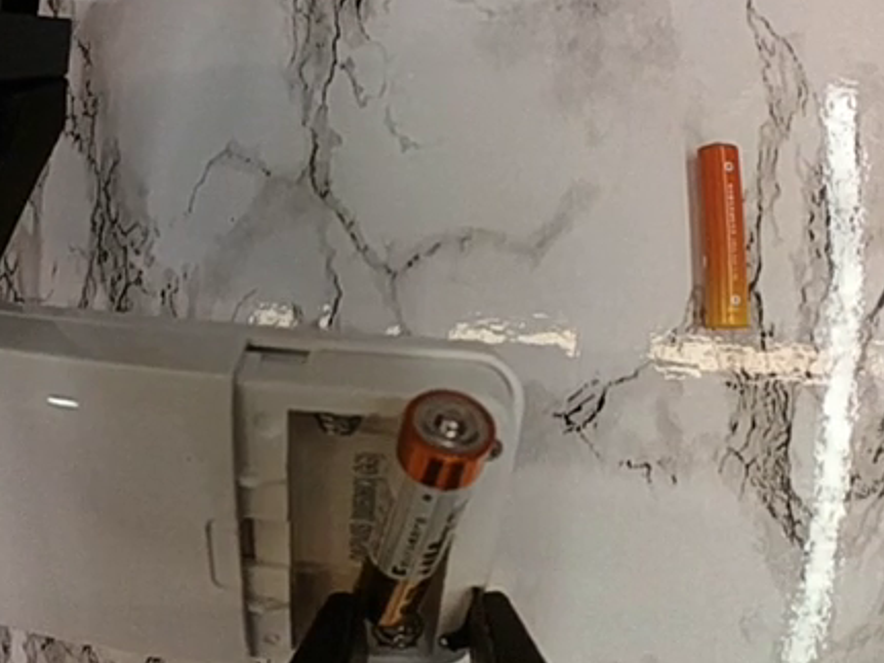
Rebuilding this photo as paper cutout layers, should the orange-red battery seen at (722, 237) be placed behind the white remote control?
Yes.
If columns are counted from the image's right edge, is the white remote control's column number minus the gold battery seen at (421, 497)'s positive or negative?
Positive.
If the gripper needs to reach the orange-red battery seen at (722, 237), does it go left or right from the camera's viewpoint?
Right.
Once the picture is given a quarter turn to the right, is the orange-red battery seen at (722, 237) positioned higher or lower than the white remote control?
Lower.
Does the orange-red battery seen at (722, 237) fail to be farther from the camera than the gold battery seen at (421, 497)?
No.
